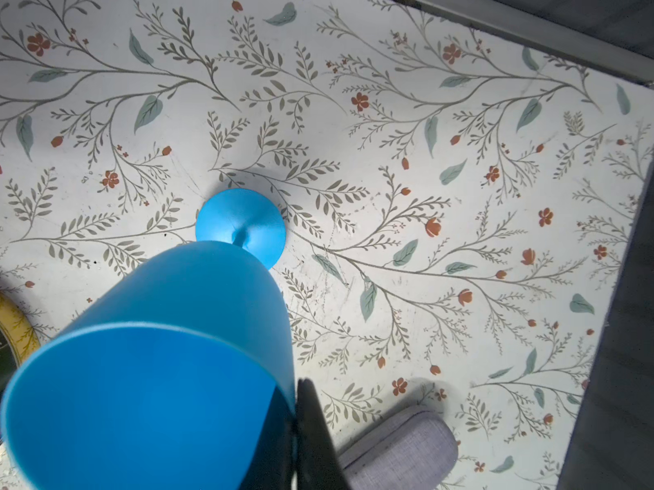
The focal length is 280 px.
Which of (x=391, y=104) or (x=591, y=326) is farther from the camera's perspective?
(x=591, y=326)

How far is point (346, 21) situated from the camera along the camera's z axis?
0.769 feet

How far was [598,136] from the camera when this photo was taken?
0.987ft

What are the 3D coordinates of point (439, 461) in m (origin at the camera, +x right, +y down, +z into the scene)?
(0.098, 0.181, 0.263)

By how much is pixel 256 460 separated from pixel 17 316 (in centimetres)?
27.3

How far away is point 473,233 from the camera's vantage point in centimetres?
28.4

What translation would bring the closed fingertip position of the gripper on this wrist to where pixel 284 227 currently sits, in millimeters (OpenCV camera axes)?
(-25, -63, 137)

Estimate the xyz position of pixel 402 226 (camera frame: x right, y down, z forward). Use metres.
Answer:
(0.069, -0.016, 0.268)

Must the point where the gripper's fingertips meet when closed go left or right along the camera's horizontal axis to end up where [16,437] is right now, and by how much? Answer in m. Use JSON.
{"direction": "left", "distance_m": 0.070}

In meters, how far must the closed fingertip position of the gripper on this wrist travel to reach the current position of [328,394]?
0.198

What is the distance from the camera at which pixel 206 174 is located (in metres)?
0.224

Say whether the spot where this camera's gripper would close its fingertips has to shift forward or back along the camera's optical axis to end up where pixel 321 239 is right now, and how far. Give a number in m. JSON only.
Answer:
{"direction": "forward", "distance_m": 0.158}

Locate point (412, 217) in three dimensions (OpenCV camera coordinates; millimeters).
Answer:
(78, -25, 269)

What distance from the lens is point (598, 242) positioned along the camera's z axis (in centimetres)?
31.6

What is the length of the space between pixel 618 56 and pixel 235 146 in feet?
1.251

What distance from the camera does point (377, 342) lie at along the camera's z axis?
0.276 metres

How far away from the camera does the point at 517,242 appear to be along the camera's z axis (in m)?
0.296

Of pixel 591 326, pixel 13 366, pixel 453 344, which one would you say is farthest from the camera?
pixel 591 326

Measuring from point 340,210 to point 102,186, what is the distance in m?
0.202

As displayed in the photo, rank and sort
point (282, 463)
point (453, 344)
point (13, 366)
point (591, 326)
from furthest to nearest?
point (591, 326) → point (453, 344) → point (13, 366) → point (282, 463)

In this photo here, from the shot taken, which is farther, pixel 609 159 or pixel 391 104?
pixel 609 159

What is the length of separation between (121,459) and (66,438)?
0.064 feet

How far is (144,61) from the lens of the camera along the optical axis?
20.3 cm

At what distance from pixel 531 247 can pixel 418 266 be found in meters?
0.119

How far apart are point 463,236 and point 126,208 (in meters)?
0.307

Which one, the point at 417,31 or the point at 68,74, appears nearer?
the point at 68,74

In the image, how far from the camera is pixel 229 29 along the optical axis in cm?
21.4
